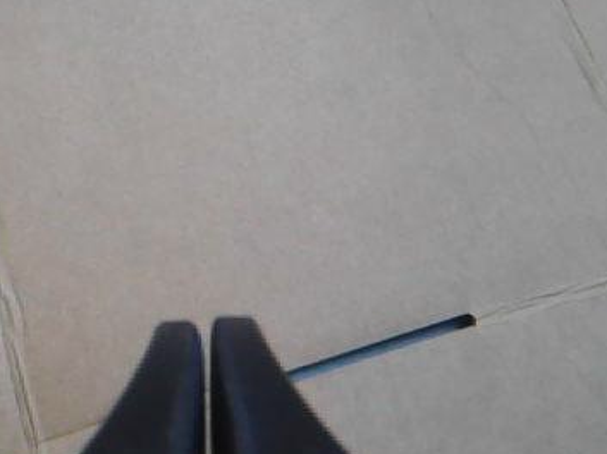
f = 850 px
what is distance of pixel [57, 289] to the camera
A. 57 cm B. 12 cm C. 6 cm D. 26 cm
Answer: D.
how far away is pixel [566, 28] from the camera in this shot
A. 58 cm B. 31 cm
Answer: B.
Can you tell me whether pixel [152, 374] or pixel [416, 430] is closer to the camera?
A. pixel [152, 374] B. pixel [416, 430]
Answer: A.
